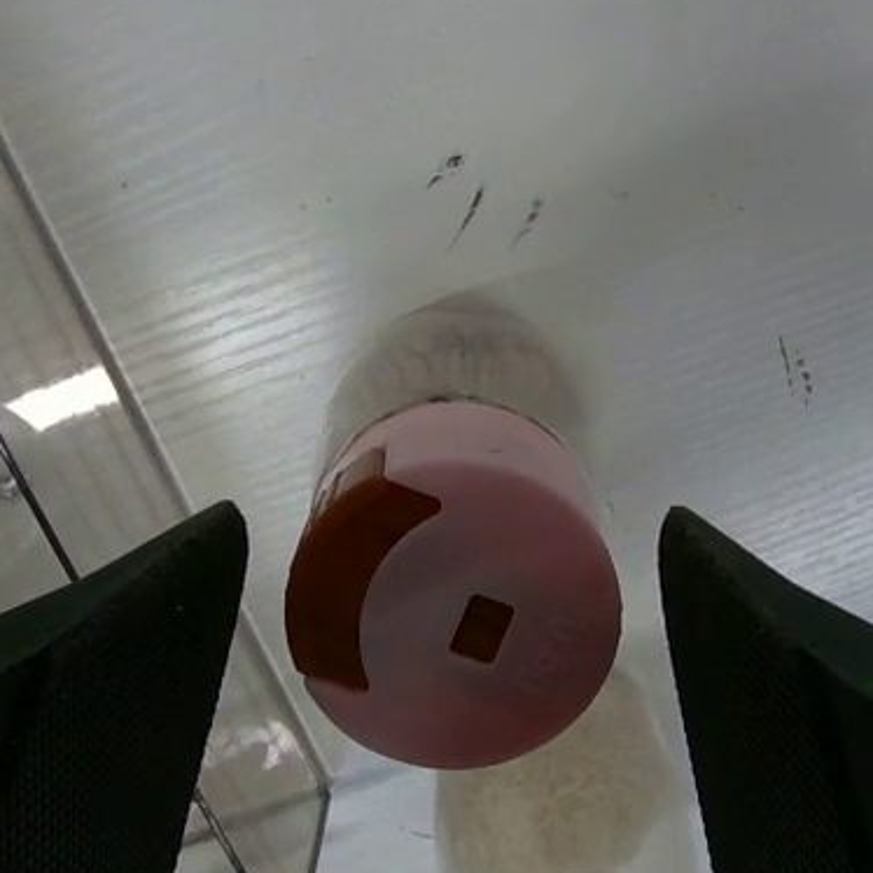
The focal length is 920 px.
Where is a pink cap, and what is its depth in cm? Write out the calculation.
Pixel: (451, 580)
Endpoints: (454, 402), (454, 766)
Apparent span = 766 - 402 = 364 px
Actual span ≈ 5.2 cm
Depth = focal length × actual span / apparent span = 920 × 5.2 / 364 = 13.1 cm
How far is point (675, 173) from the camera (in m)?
0.218
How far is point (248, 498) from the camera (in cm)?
23.3
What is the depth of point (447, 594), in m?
0.125
